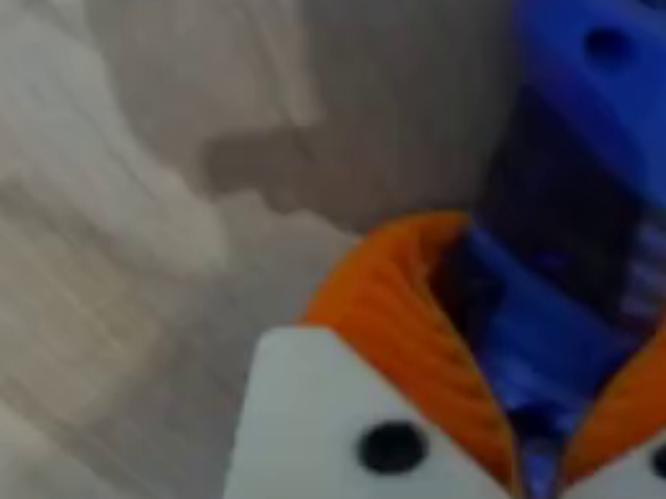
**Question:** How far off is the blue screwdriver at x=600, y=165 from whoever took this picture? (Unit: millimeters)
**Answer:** 152 mm

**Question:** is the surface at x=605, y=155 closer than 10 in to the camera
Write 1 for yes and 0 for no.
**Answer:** 1

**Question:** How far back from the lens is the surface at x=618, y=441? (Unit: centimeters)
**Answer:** 13.8 cm

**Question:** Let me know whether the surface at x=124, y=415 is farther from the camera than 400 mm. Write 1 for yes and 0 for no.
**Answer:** 0

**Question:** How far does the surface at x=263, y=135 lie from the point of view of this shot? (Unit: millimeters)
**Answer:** 184 mm

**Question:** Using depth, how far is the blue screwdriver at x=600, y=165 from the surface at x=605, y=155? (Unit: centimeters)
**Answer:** 0.2 cm

